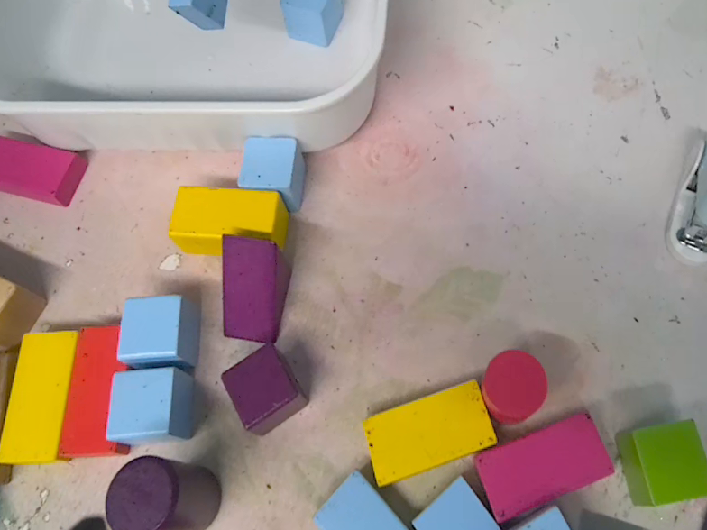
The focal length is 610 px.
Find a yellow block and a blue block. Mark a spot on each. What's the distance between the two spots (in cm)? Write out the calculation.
Yellow block: at (432, 430), depth ≈ 29.6 cm
Blue block: at (360, 524), depth ≈ 27.9 cm
Offset across the image ≈ 4.8 cm
Depth offset = 29.6 - 27.9 = 1.7 cm
Straight-line distance = √(offset across the image² + depth offset²) = √(4.8² + 1.7²) = 5.1 cm
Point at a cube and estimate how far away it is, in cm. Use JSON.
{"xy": [666, 468], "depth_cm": 27.2}
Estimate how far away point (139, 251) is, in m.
0.36
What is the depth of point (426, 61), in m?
0.41
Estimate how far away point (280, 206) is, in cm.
34.3
